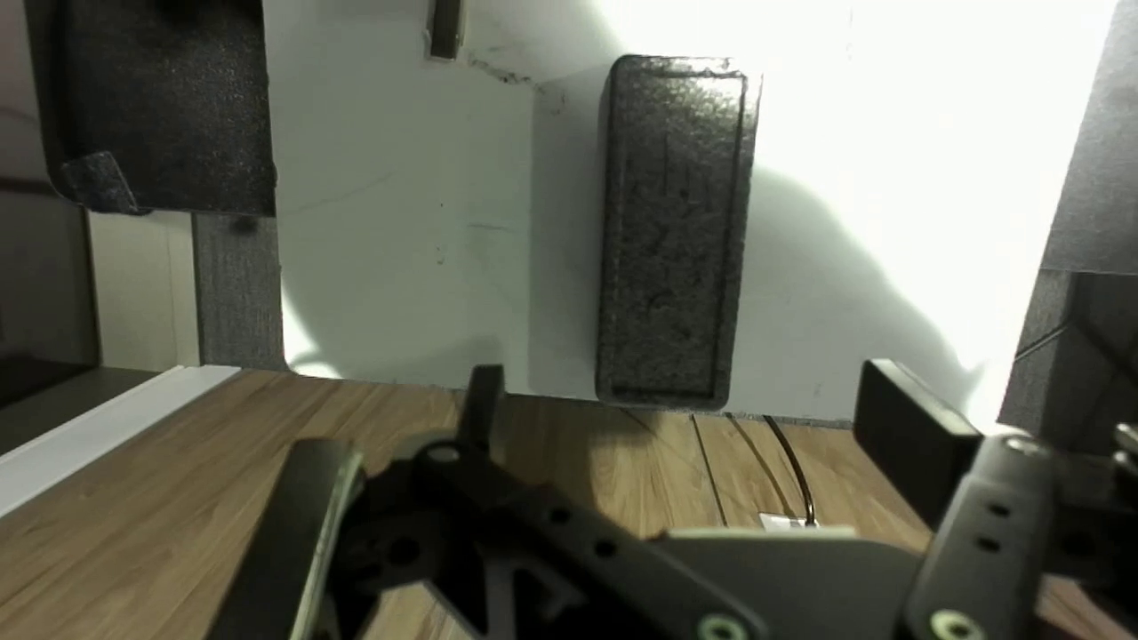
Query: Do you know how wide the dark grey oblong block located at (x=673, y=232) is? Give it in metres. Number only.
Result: 0.050
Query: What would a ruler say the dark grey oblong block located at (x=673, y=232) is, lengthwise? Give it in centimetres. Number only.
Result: 12.6
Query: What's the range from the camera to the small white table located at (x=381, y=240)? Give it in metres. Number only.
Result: 0.265
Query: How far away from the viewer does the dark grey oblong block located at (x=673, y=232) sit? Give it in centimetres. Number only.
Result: 23.6
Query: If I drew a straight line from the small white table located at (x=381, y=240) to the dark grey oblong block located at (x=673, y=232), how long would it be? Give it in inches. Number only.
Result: 4.6
